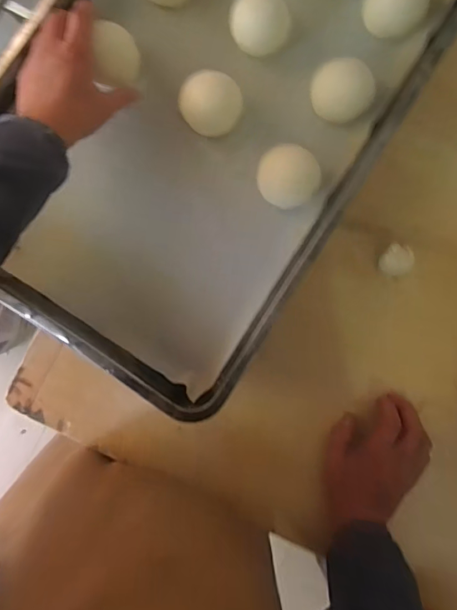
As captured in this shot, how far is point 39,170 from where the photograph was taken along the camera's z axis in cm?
37.3

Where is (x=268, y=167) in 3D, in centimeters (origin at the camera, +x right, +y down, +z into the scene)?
(4.2, -15.1, 44.3)

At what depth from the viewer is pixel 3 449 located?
1.452m

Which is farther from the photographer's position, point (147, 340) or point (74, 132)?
point (147, 340)

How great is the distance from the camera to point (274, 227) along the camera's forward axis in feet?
1.560

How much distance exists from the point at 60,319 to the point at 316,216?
0.300 meters

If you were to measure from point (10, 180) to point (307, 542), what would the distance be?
517 mm

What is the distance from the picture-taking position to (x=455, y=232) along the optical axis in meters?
0.548

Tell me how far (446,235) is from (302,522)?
1.307 ft

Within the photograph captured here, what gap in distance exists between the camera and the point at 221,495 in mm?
555

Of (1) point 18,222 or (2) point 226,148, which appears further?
(2) point 226,148

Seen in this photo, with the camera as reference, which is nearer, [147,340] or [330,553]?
[147,340]

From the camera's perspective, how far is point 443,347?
56.7 centimetres

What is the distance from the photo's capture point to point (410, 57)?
447mm

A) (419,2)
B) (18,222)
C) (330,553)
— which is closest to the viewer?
(18,222)

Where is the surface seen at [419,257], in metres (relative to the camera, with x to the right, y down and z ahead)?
(0.249, -0.067, 0.551)

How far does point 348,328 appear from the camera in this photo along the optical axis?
1.784ft

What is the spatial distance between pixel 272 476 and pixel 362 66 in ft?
1.613

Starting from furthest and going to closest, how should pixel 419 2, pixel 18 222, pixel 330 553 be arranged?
1. pixel 330 553
2. pixel 419 2
3. pixel 18 222

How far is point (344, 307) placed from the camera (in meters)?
0.537

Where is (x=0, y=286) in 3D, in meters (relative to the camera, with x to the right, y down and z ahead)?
(-0.234, -0.023, 0.444)

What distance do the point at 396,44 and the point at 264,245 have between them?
28.7 cm

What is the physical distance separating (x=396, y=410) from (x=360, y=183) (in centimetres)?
27.0
